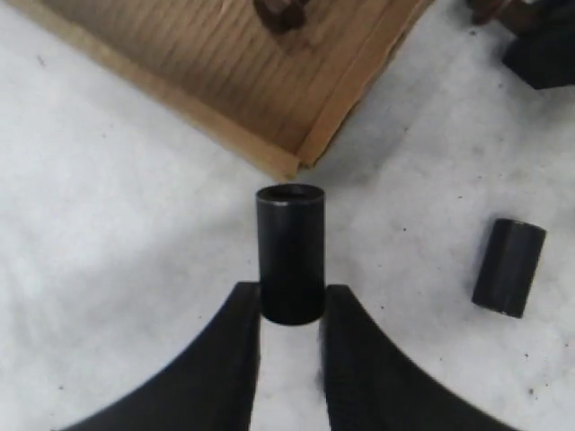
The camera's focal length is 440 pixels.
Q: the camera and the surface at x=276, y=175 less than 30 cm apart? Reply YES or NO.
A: YES
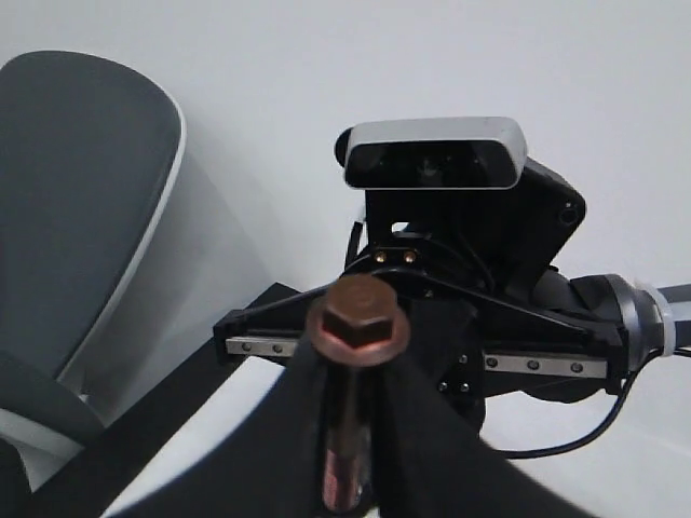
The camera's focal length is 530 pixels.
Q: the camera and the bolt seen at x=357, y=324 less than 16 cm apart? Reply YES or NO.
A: YES
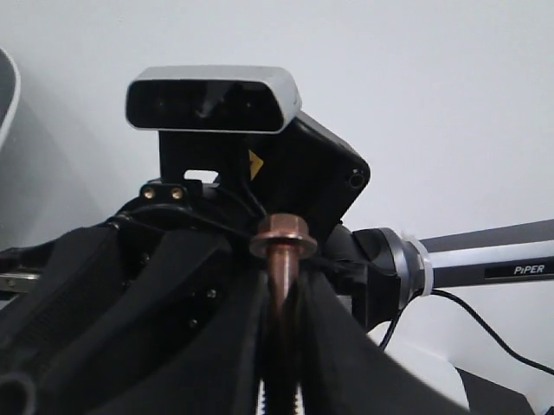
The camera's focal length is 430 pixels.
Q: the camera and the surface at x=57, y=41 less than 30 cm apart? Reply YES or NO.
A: NO
